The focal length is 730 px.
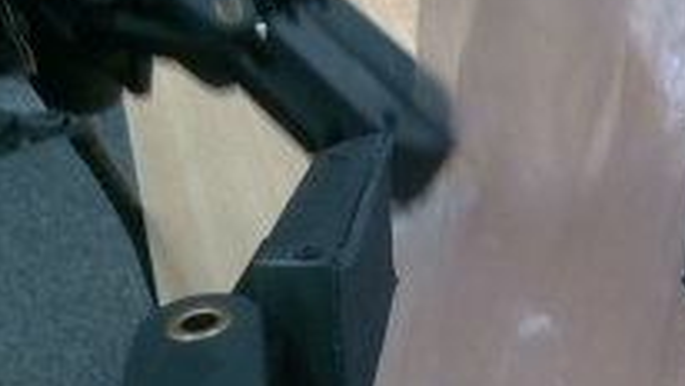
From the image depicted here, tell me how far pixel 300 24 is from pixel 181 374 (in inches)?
3.47

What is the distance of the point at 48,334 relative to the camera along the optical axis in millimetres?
1127

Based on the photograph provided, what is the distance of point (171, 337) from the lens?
0.224ft

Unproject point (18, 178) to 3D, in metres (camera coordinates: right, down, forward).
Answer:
(-0.539, -0.030, 1.349)

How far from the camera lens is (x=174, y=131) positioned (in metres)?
0.419

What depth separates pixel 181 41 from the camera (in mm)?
136

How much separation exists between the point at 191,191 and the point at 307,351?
12.62 inches

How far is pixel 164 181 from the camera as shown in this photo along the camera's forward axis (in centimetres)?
39.3

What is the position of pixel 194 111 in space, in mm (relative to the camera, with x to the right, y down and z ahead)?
(-81, -47, 429)

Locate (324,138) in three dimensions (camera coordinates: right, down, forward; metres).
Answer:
(-0.003, -0.011, 0.139)

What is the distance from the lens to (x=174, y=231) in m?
0.368

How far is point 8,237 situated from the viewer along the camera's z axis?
4.139 ft

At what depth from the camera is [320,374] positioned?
0.243 ft

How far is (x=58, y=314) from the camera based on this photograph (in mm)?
1148
